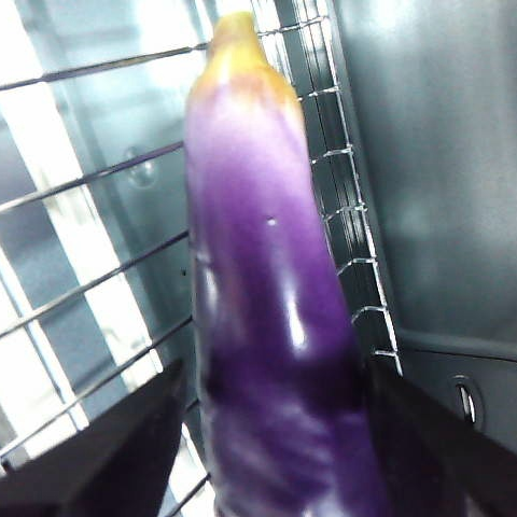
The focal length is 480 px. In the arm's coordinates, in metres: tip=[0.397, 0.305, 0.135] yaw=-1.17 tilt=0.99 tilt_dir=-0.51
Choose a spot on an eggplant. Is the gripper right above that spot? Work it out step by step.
Eggplant: pixel (266, 303)
Where the gripper would land: (278, 373)
Gap right in the picture: about -0.017 m
Gap up in the picture: about 0.016 m
Picture right, in the arm's axes = (cos(yaw), sin(yaw)) = (cos(-1.17), sin(-1.17)) = (0.390, -0.921)
Picture up, in the arm's axes = (-sin(yaw), cos(yaw)) = (0.921, 0.390)
Move = gap right * picture right + gap up * picture up = -0.017 * (0.390, -0.921) + 0.016 * (0.921, 0.390) = (0.008, 0.022) m
Goal = tip + move = (0.397, 0.305) + (0.008, 0.022) = (0.405, 0.327) m
Length of the move = sqrt(0.008^2 + 0.022^2) = 0.023 m
Lined up (within 0.02 m)? 0.023 >= 0.02, so no
